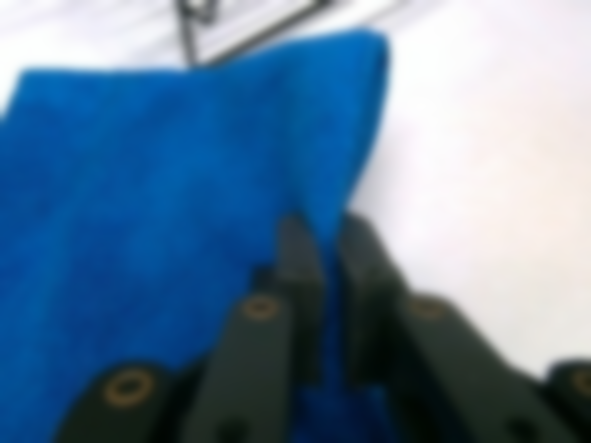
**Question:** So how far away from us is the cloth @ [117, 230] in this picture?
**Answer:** 5.4 in

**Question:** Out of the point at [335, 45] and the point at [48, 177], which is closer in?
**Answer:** the point at [335, 45]

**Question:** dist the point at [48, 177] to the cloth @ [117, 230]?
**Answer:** 1.8 in

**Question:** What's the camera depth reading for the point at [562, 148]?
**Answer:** 7.7 in

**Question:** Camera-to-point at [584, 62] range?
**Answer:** 8.9 in

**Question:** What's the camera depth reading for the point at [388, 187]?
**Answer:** 6.9 in

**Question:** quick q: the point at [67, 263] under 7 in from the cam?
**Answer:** yes

